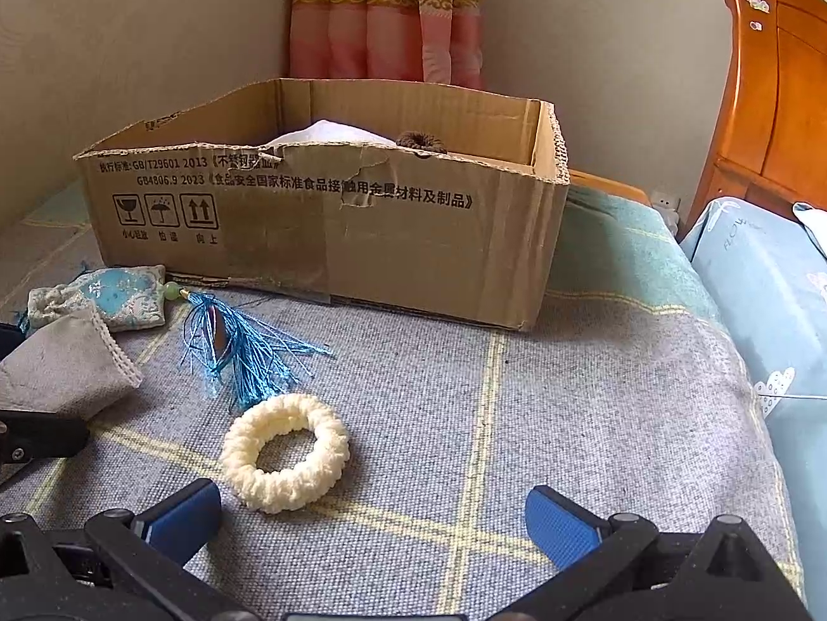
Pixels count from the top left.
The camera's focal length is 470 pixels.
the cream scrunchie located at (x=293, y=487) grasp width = 4.2 cm.
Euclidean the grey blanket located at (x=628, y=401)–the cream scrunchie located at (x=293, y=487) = 14.3 cm.
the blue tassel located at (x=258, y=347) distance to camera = 20.0 cm.
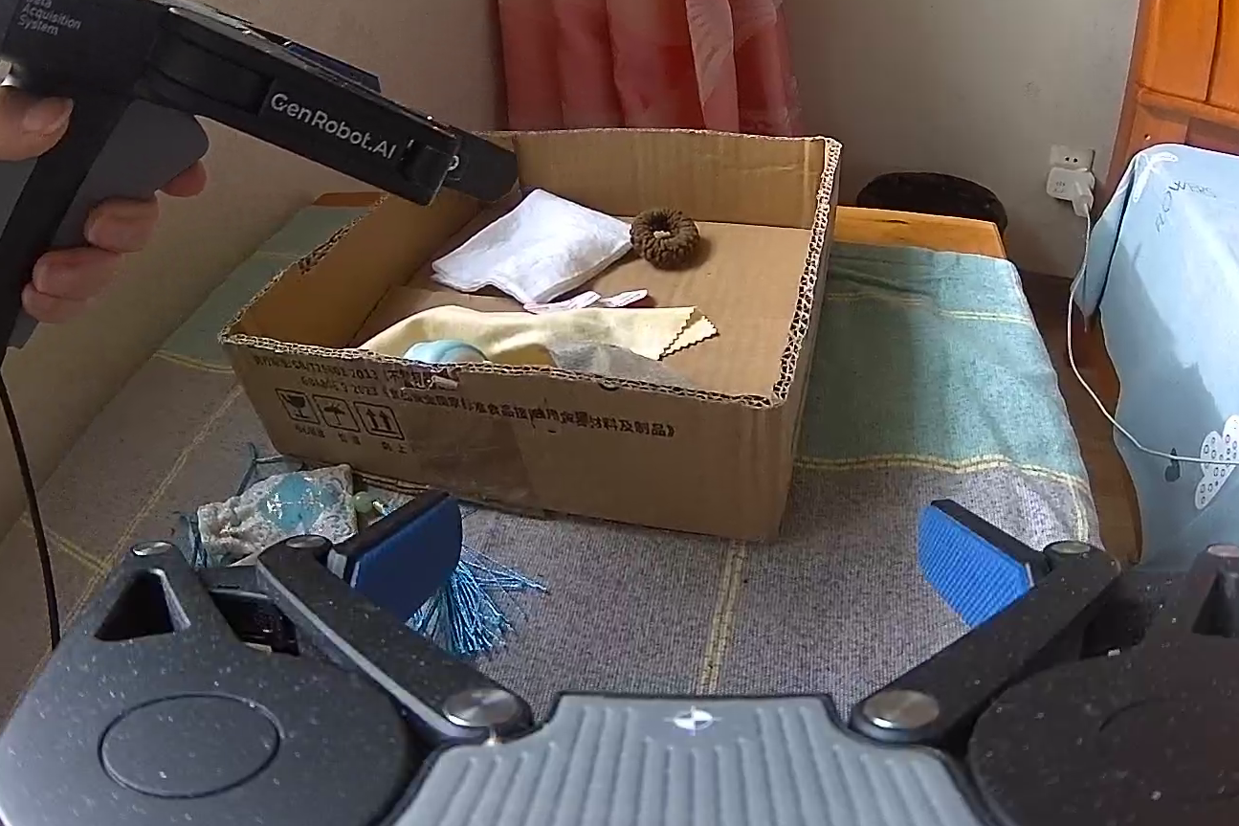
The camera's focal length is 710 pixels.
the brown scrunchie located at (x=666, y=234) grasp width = 4.0 cm.
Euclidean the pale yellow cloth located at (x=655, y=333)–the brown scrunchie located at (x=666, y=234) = 9.9 cm.
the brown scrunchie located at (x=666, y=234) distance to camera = 42.2 cm.
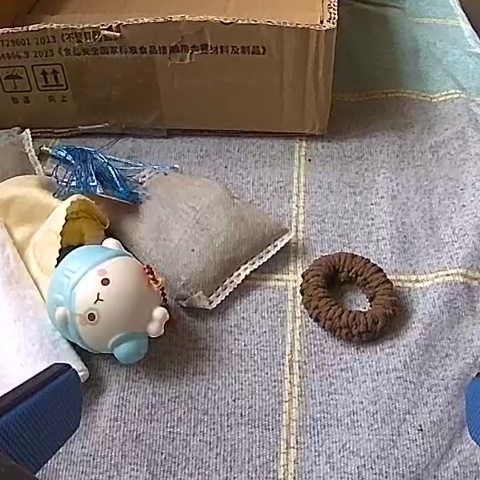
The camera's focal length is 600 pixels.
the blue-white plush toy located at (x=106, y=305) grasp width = 4.9 cm.
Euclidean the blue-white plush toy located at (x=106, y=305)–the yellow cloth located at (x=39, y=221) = 7.6 cm.
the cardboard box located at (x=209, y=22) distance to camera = 29.7 cm.
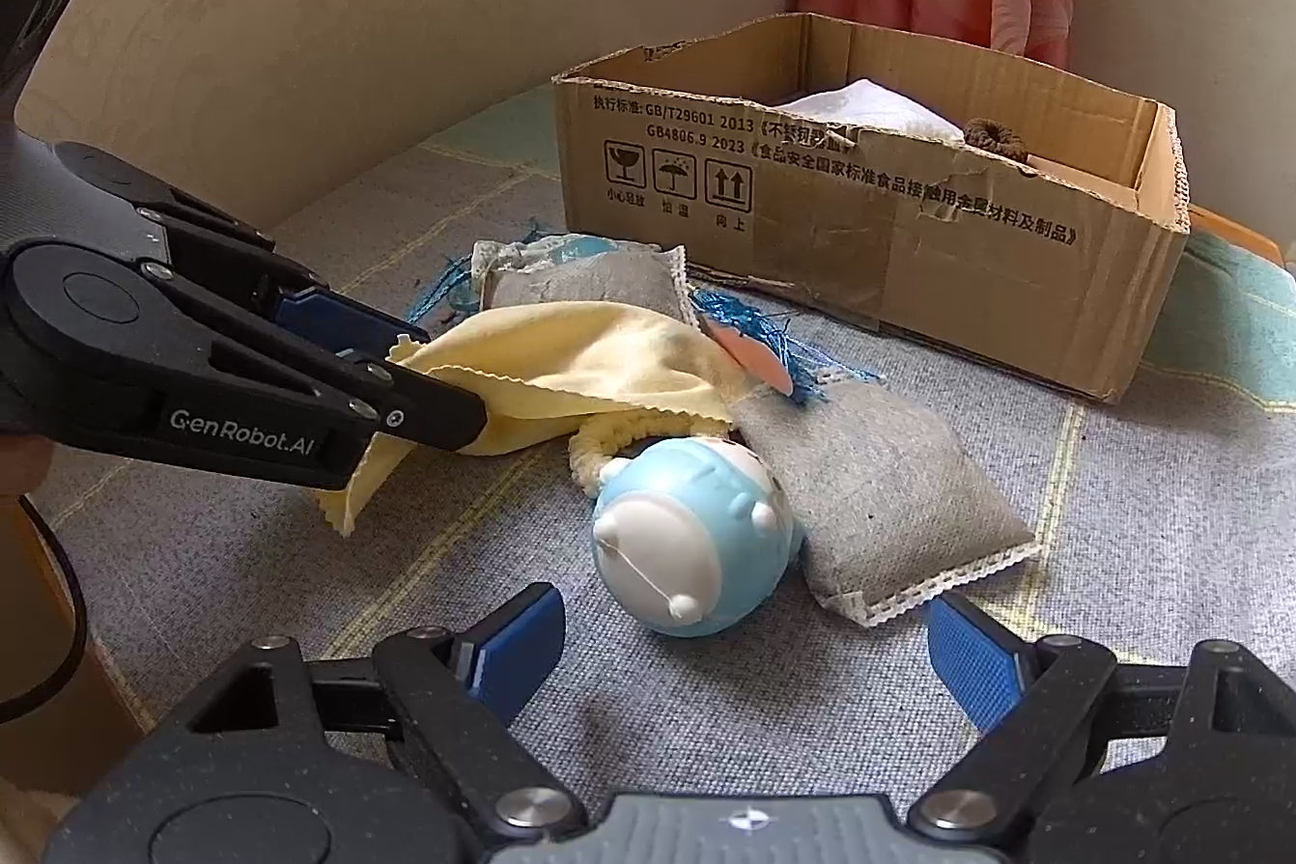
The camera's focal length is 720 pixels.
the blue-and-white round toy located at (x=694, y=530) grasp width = 4.5 cm.
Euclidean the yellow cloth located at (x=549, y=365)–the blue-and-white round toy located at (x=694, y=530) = 9.0 cm.
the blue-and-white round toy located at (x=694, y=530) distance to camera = 14.9 cm.
